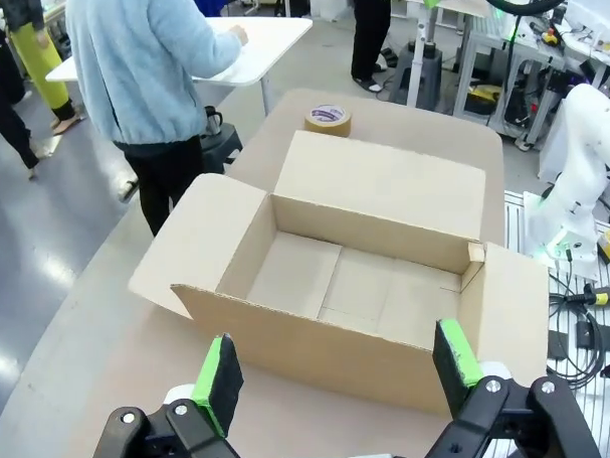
### Depth of the spot at pixel <70, 363> minus depth of the spot at pixel <536, 371>? (in centimetres) Number only.
86.6

### the spot at pixel <312, 150> further from lens than the spot at pixel <535, 277>
Return a boolean.
true

### So how far away from us is the spot at pixel <357, 308> in this picture? (in centimetres) Number only.
56.4

### How far is it from the spot at pixel <270, 405> over to the spot at pixel <535, 277>? (in centimetres) Number only.
43.5

### Please compare the spot at pixel <270, 405> and the spot at pixel <587, 4> and say which is nearer to the camera.
spot at pixel <270, 405>

